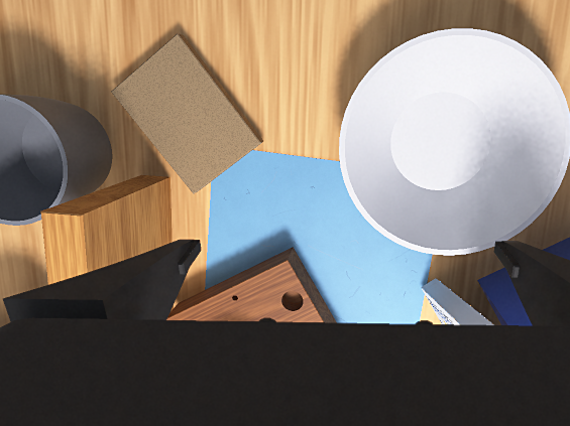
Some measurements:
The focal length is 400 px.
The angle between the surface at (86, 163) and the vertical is 3°.
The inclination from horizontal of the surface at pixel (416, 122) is 0°.
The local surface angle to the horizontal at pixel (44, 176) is 1°.
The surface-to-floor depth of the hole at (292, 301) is 0.014 m.
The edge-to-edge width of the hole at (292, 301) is 0.019 m.
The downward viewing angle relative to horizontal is 71°.
